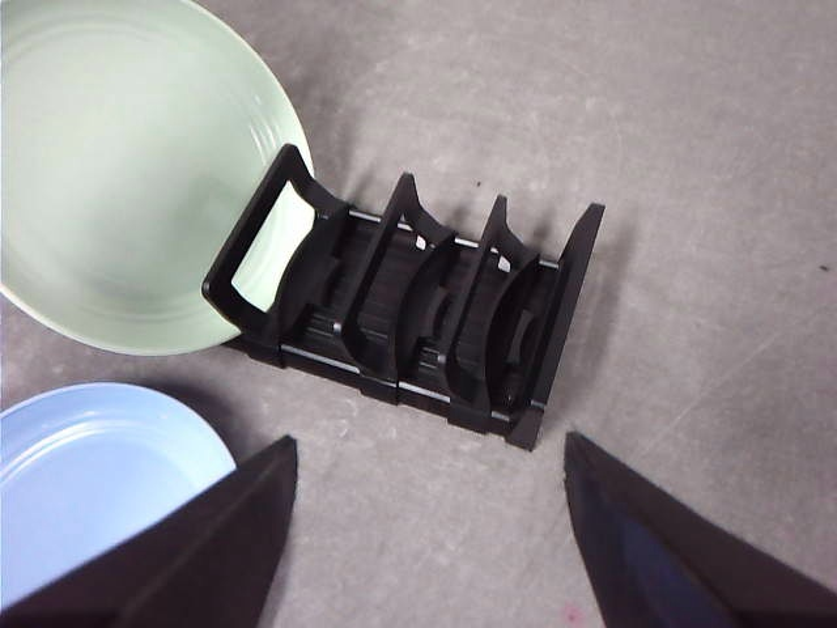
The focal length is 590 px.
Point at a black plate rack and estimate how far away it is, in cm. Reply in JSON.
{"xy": [428, 319], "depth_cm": 35.6}
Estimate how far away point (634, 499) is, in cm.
9.1
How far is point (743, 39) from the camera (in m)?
0.459
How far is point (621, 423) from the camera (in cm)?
33.7
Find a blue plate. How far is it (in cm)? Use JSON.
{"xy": [100, 458], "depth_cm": 34.3}
